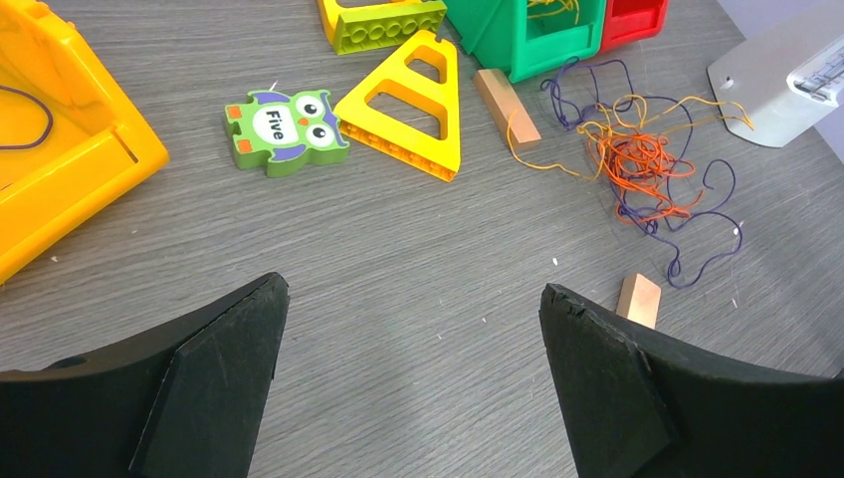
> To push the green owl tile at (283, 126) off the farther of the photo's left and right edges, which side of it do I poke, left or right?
Left
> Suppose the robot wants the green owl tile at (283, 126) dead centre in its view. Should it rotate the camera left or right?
Left
